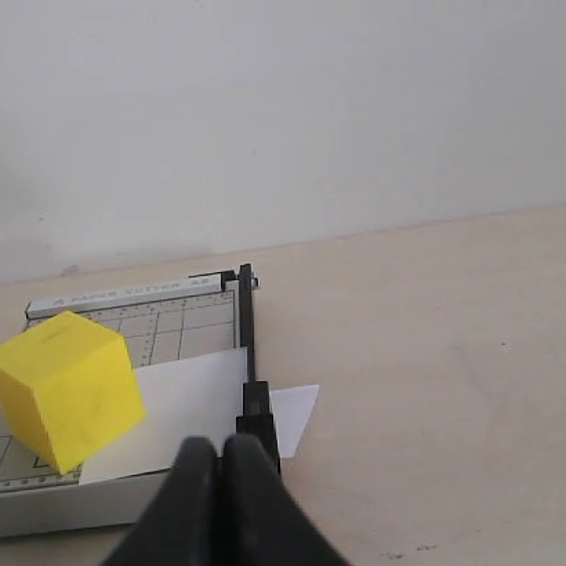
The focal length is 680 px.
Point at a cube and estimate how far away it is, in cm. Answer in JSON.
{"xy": [66, 391], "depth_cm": 37.1}
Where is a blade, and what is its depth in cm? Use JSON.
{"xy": [249, 325], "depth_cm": 48.6}
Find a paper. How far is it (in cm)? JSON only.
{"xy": [293, 412], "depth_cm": 46.1}
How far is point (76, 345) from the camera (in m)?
0.388
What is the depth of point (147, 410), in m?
0.425
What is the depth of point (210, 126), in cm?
64.3
